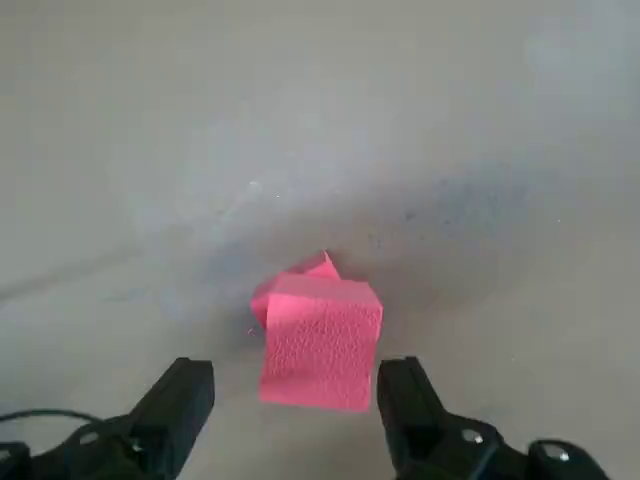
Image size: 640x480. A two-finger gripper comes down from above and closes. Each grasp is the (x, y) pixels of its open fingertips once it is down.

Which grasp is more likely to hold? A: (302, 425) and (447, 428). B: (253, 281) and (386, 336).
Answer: B

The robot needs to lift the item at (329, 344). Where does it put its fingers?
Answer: [[251, 327], [383, 341]]

